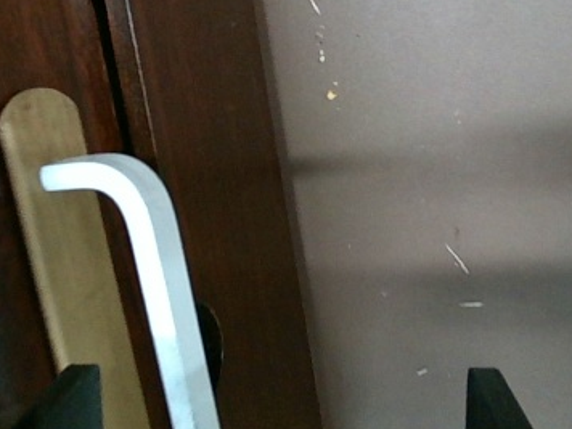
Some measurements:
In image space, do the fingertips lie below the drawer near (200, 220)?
yes
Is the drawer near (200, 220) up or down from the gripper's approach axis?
up
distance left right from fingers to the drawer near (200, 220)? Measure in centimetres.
left by 3.7 cm
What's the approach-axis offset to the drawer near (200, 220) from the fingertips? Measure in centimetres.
7.2 cm
